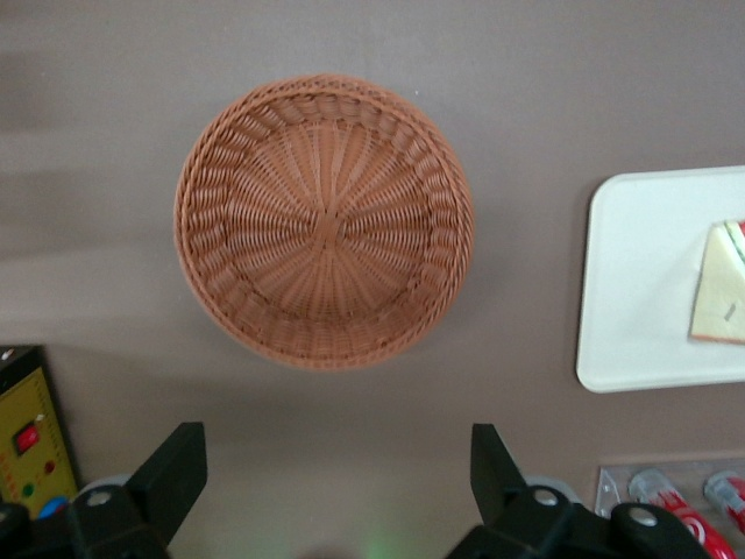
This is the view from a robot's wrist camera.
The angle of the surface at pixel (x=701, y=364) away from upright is 89°.
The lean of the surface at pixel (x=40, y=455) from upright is 0°.
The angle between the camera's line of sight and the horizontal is 72°.
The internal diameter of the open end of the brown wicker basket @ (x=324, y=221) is 27.7cm.
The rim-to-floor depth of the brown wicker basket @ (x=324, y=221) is 4.5cm.
